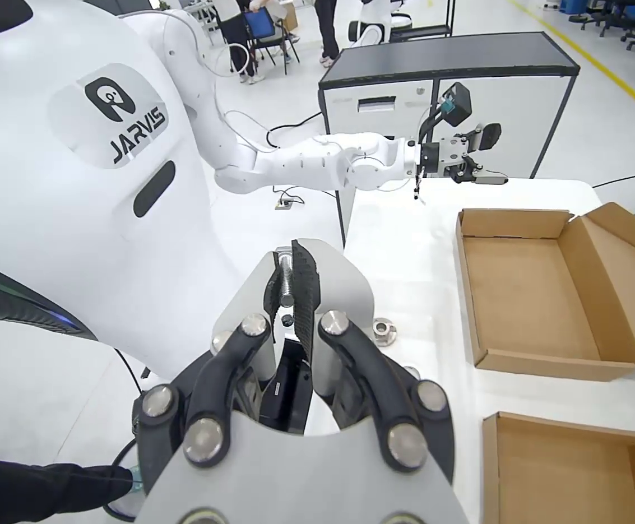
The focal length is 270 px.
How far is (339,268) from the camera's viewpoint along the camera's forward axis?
0.358 feet

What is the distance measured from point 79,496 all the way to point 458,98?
4.669 feet

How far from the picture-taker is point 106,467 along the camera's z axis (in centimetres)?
90.7

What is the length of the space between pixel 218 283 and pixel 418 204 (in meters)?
0.542

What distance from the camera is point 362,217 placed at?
70.7cm

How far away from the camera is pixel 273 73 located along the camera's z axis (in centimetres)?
333.0

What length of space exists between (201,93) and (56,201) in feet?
1.030

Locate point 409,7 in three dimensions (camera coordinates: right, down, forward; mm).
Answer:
(1050, -2920, 2904)

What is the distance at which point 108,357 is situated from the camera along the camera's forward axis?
141.0 cm

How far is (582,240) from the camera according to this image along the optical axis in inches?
19.65

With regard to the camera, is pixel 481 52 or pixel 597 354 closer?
pixel 597 354

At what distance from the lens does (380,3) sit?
1546mm

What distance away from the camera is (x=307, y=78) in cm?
295.8

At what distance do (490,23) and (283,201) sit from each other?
3586 mm

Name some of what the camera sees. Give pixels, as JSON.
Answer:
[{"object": "threaded bolt", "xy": [285, 288]}]

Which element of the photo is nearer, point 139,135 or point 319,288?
point 319,288

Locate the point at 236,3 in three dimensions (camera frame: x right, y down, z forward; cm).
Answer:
(-87.0, -277.0, 270.0)
